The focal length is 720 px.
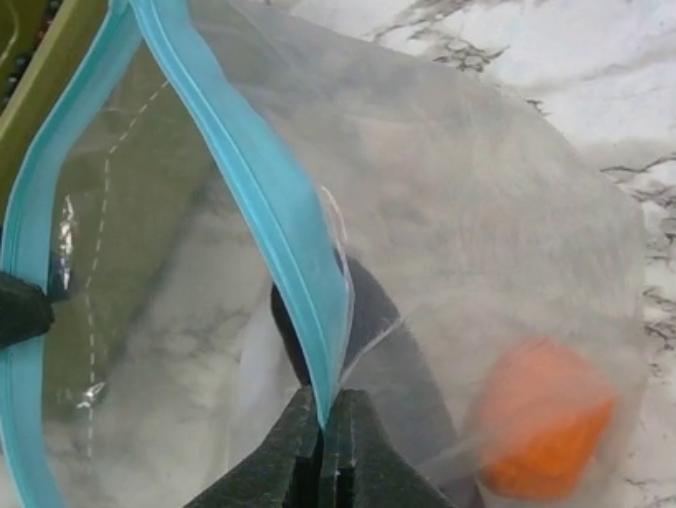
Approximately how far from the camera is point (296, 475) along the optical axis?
95 millimetres

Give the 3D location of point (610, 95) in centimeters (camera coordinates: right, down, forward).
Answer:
(15.2, -8.8, 40.0)

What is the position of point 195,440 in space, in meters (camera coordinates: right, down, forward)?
(-0.091, 0.120, 0.454)

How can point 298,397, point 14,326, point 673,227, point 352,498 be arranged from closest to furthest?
point 352,498, point 298,397, point 14,326, point 673,227

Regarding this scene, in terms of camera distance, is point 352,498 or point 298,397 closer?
point 352,498

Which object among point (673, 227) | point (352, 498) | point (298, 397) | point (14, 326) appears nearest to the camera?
point (352, 498)

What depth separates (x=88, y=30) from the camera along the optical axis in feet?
1.330

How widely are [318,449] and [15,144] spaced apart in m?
0.336

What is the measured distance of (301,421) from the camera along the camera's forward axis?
0.394 ft

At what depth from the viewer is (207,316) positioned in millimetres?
489

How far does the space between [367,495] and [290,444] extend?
0.078 feet

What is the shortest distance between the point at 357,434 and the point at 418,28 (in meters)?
0.422

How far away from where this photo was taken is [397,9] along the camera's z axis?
0.508 meters

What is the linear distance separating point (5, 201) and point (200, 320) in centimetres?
14.7

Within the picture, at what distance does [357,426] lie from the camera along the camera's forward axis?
0.116 m

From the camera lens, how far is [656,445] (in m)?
0.318

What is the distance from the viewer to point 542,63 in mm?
430

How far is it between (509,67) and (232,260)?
220mm

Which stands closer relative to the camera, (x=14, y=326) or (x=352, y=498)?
(x=352, y=498)

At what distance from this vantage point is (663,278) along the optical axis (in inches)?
13.63

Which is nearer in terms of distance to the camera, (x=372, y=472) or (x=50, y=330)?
(x=372, y=472)

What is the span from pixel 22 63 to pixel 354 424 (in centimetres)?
60.5

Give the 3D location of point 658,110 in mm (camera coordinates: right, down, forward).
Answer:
(171, -76, 382)
